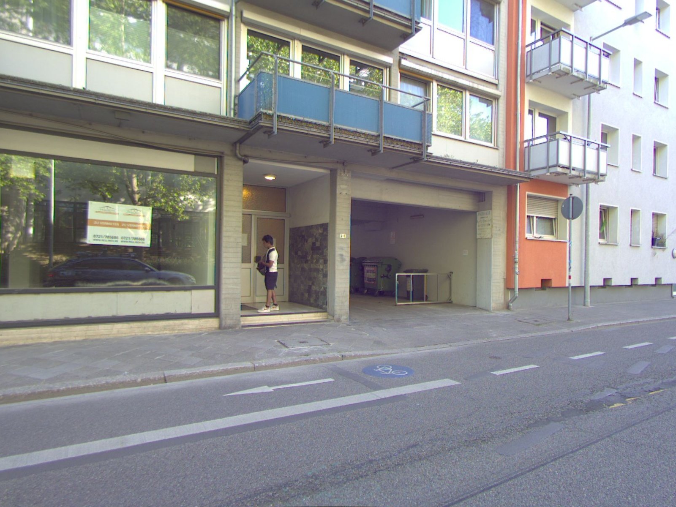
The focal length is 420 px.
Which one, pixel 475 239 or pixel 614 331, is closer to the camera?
pixel 614 331

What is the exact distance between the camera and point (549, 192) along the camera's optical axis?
43.9 ft

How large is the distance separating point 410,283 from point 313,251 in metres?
5.34

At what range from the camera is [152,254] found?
16.7 meters

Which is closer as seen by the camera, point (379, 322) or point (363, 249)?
point (379, 322)

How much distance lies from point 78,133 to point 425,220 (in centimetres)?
1074

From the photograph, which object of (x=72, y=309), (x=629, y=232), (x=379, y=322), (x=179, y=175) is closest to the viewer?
(x=72, y=309)

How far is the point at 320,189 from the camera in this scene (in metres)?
9.85

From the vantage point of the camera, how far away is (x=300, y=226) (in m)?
10.7

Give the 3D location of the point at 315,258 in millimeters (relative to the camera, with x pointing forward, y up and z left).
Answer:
(10030, -110, 535)

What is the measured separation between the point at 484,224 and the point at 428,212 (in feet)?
8.65

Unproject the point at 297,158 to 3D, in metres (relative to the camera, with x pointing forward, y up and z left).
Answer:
(8.99, 1.97, 0.88)

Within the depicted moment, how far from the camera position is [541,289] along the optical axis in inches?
528

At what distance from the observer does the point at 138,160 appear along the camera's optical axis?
7.46 m

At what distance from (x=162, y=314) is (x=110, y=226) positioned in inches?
69.1

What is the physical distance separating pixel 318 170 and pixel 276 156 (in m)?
1.31

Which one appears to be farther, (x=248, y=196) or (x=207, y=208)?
(x=248, y=196)

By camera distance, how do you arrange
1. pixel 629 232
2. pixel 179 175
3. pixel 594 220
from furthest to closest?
1. pixel 629 232
2. pixel 594 220
3. pixel 179 175

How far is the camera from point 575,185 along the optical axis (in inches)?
555

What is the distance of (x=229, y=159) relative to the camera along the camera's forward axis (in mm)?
8179

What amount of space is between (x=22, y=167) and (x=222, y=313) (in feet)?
13.5

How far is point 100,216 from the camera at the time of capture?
7176 mm

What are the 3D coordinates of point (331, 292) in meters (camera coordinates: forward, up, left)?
(9.47, -0.85, 0.16)
